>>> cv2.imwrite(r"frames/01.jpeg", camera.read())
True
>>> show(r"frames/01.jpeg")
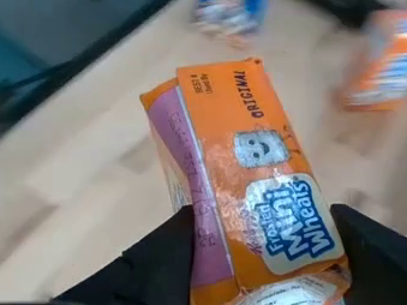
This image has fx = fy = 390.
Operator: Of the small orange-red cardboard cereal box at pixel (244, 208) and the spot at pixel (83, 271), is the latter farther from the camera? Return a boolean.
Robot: true
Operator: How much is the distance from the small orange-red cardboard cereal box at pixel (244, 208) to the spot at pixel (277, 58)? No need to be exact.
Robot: 0.43 meters
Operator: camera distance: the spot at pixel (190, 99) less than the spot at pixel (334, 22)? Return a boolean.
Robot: true
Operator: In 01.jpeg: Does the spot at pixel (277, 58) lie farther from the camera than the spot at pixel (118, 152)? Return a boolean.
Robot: true
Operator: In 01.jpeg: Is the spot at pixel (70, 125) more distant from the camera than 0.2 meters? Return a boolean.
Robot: true
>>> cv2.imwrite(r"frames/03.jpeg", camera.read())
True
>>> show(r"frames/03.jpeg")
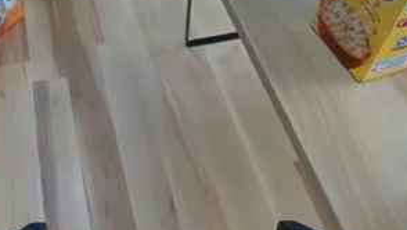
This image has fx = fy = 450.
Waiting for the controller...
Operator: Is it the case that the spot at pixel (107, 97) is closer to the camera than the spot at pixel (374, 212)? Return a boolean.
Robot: false
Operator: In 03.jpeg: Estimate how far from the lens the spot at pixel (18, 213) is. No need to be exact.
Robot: 0.43 meters
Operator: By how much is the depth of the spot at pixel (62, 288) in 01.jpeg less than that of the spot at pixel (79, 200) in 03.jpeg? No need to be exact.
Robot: 0.11 meters
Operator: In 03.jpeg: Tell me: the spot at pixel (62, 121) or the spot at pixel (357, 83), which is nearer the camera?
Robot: the spot at pixel (357, 83)
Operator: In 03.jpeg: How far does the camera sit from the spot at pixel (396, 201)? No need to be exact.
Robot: 0.31 meters
